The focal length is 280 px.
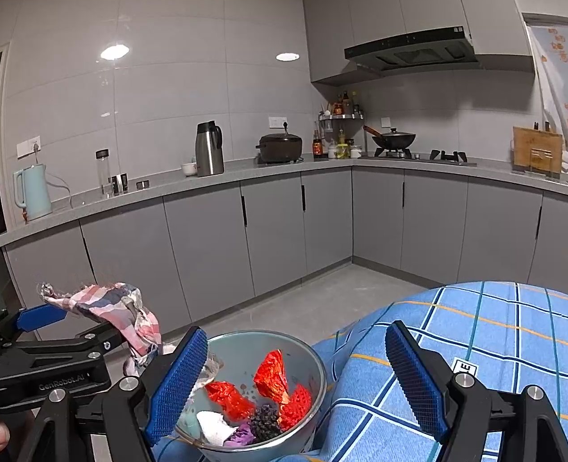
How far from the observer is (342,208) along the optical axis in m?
1.846

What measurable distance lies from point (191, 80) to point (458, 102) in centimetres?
186.0

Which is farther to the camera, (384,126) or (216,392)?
(384,126)

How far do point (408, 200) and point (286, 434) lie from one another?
1.550 m

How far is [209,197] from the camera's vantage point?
4.139ft

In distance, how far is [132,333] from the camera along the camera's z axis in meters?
0.162

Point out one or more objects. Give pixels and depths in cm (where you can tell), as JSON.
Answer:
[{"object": "metal bowl", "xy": [317, 366], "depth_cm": 33.3}, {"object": "blue checked cloth", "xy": [520, 363]}]

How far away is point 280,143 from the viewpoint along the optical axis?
1.706 meters

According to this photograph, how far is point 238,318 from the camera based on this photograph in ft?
4.850

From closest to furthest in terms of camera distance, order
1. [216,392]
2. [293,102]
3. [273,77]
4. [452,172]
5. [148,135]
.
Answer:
[216,392] → [452,172] → [148,135] → [273,77] → [293,102]

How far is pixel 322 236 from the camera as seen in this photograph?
177.3 centimetres

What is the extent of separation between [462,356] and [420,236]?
54.07 inches

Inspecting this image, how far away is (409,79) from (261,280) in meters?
1.886

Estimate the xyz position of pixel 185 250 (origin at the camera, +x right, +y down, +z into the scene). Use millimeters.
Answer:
(-460, 87, 1236)

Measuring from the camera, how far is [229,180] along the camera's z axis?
1.291 metres

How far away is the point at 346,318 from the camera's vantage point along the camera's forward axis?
55.19 inches

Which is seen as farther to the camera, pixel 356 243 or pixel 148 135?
pixel 356 243

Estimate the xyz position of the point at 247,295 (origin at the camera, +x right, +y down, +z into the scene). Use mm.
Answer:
(-206, 357, 1511)
